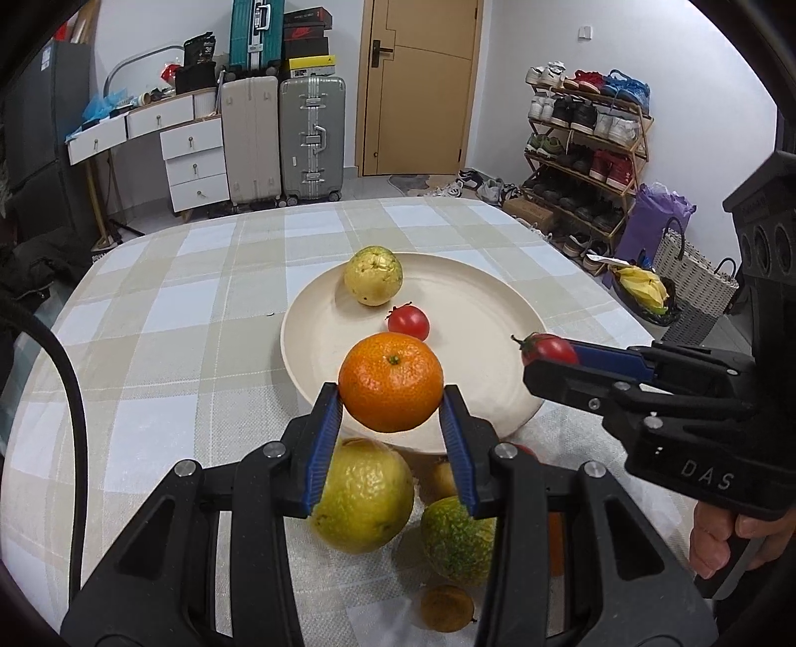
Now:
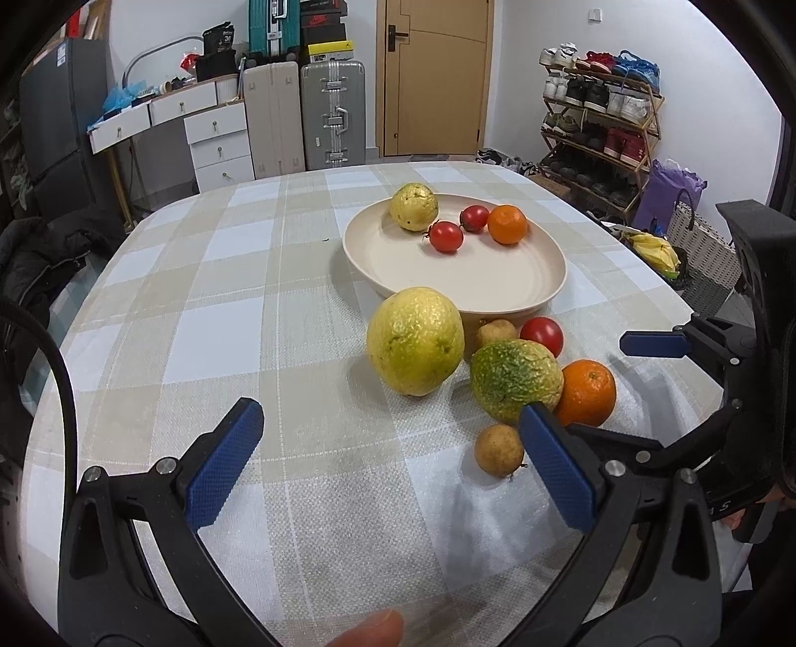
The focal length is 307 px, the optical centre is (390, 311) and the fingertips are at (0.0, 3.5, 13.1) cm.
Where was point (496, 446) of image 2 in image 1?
[440, 615]
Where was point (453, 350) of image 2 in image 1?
[396, 523]
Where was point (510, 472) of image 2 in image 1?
[455, 630]
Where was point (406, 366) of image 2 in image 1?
[338, 540]
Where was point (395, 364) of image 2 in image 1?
[326, 536]
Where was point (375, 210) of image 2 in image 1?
[327, 279]
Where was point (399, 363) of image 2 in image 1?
[330, 537]
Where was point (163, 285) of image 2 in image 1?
[103, 360]
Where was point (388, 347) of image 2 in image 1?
[316, 522]
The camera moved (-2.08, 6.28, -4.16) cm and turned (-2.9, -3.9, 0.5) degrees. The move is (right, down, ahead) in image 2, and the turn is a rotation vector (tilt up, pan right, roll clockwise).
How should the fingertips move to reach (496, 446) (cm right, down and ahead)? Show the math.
Same point in image 1: (440, 615)
Lens distortion: too large to triangulate
Depth by eye: about 12.6 cm
Right of the camera: about 4.9 cm
Down from the camera: about 6.2 cm
From the fingertips = (right, down, depth) - fingertips = (4.9, 6.2, 12.6) - (0.0, 3.5, 13.1) = (4.9, 2.7, -0.5) cm
If I closed now, would that point be between the fingertips? no
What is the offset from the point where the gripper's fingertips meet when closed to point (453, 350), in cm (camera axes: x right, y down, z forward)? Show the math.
Same point in image 1: (396, 523)
Lens distortion: too large to triangulate
Depth by eye: about 14.8 cm
Right of the camera = (x - centre x) * depth / focal length = (453 - 390) * 14.8 / 307 = 3.0 cm
Down from the camera = (y - centre y) * depth / focal length = (350 - 311) * 14.8 / 307 = 1.9 cm
From the fingertips = (right, down, depth) - fingertips = (3.0, 1.9, 14.8) - (0.0, 3.5, 13.1) = (3.0, -1.6, 1.7) cm
If I closed now, would that point be between the fingertips? no
